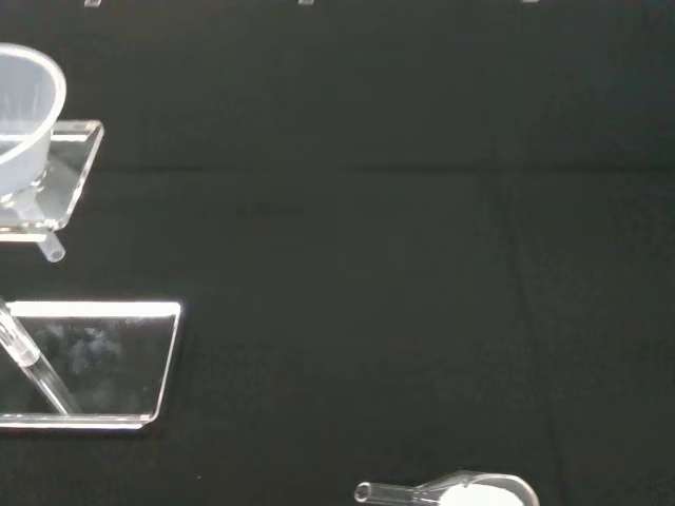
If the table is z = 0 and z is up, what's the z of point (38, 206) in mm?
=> 182
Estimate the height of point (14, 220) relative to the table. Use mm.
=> 181
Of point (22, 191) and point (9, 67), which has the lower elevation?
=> point (22, 191)
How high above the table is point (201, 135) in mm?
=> 0
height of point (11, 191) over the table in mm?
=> 186
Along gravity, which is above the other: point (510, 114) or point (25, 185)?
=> point (25, 185)
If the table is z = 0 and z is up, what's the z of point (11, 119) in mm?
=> 197
